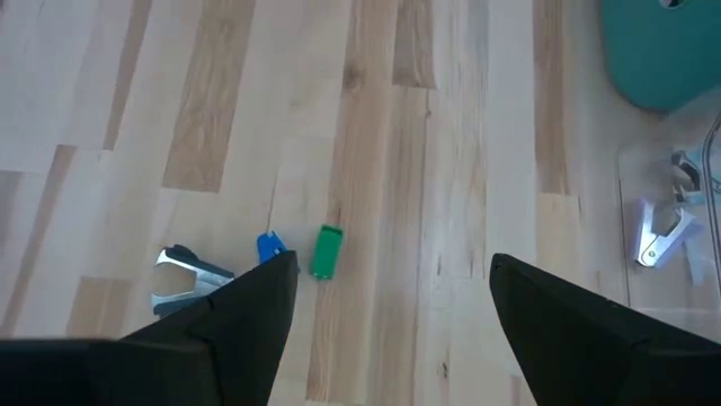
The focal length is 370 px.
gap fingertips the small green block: 16.1 cm
